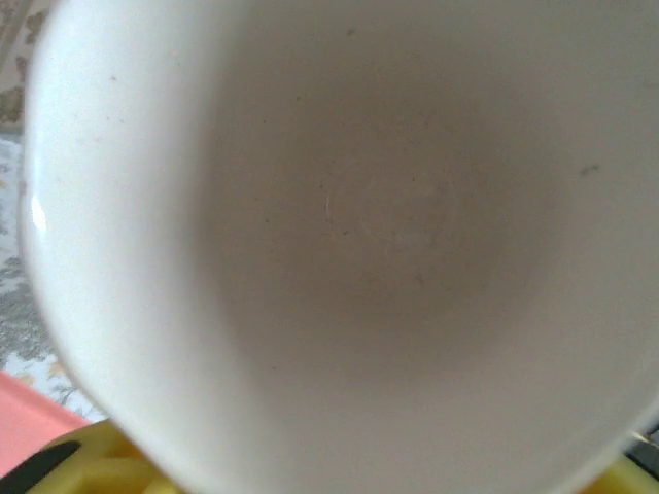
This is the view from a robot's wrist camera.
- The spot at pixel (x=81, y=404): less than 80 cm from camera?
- Yes
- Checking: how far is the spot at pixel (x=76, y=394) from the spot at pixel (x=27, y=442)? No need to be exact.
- About 6 cm
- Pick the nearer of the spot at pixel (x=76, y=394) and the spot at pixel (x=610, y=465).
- The spot at pixel (x=610, y=465)
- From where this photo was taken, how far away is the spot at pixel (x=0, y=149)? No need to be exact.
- About 56 cm
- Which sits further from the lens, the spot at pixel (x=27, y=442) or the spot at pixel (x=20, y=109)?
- The spot at pixel (x=20, y=109)
